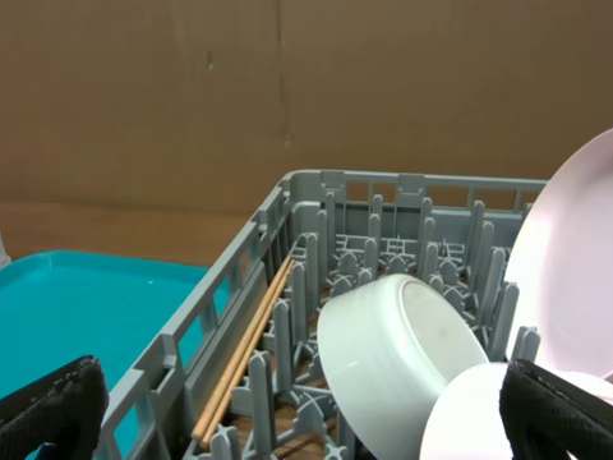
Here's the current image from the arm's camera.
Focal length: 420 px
<question>Give me the depth of point (166,110).</question>
<answer>60.7 cm</answer>
<question>Estimate how far from the lens point (87,260) is.</question>
<answer>49.9 cm</answer>
<question>I need the depth offset of point (123,180) relative to point (351,217), please.</question>
<answer>16.2 cm</answer>
<question>So how far away from us is point (143,417) in this picture?</question>
<answer>22.0 cm</answer>
<question>Tell me the depth offset from point (514,21) to point (282,81).</question>
<answer>7.9 cm</answer>
<question>Find the real distance, not the image one, between point (514,21) and point (351,217).</question>
<answer>29.5 cm</answer>
<question>Estimate the true distance between point (166,110) and point (123,180).</question>
<answer>15.2 cm</answer>
<question>In the actual world, point (282,81) is how far from point (87,260)?</question>
<answer>33.8 cm</answer>
